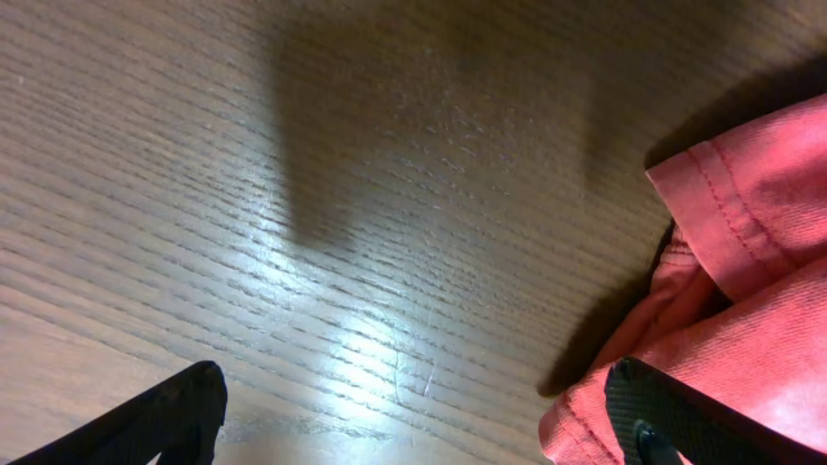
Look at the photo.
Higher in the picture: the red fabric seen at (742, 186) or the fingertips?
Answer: The red fabric seen at (742, 186) is higher in the picture.
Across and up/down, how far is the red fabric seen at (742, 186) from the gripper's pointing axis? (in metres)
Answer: Shift 0.093 m to the right and 0.032 m up.
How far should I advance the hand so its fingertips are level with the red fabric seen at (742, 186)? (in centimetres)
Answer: 4.2 cm.
